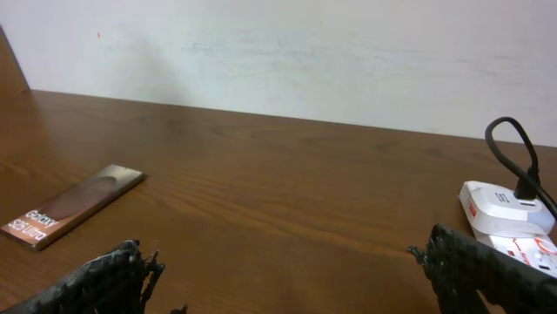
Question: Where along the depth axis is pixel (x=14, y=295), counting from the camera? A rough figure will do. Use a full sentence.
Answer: The depth of pixel (x=14, y=295) is 27 cm.

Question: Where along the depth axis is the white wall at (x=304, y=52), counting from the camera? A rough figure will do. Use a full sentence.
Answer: The depth of the white wall at (x=304, y=52) is 56 cm.

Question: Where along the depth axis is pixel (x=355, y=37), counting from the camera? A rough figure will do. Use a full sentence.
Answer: The depth of pixel (x=355, y=37) is 52 cm.

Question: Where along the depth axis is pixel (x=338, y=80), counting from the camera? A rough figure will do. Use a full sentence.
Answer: The depth of pixel (x=338, y=80) is 57 cm.

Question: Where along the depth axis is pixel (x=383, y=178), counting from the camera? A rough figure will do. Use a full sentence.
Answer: The depth of pixel (x=383, y=178) is 43 cm.

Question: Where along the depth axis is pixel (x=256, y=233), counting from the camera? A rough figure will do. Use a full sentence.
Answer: The depth of pixel (x=256, y=233) is 33 cm.

